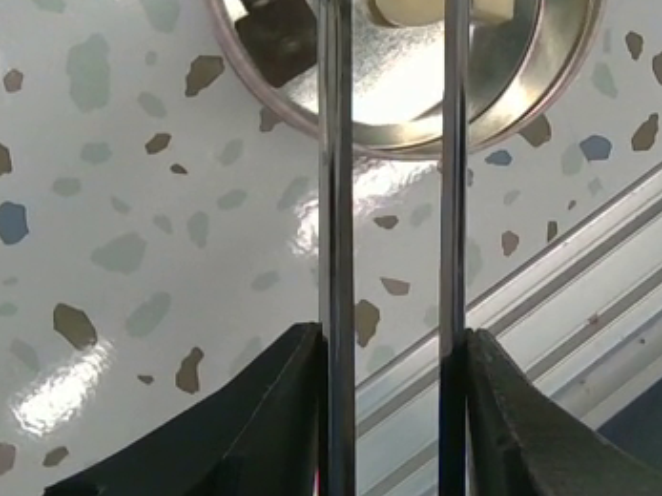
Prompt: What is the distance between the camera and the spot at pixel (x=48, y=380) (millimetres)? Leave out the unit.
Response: 305

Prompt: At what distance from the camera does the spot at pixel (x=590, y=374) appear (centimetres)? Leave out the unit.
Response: 33.8

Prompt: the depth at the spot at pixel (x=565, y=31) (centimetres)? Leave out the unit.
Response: 27.2

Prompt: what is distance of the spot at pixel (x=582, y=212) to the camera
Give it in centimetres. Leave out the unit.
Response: 32.5

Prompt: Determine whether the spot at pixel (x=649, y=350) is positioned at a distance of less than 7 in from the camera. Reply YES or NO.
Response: NO

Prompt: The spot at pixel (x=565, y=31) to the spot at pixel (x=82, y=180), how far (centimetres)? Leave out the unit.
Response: 19.1

